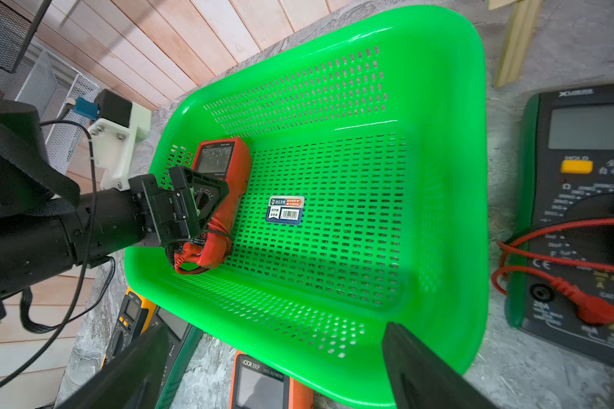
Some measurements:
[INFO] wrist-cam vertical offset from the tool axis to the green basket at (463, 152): up 53 mm
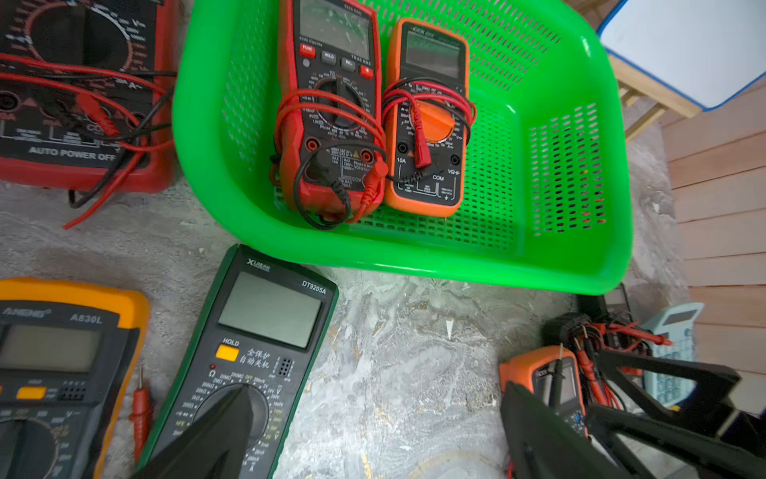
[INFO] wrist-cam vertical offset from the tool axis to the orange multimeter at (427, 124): up 70 mm
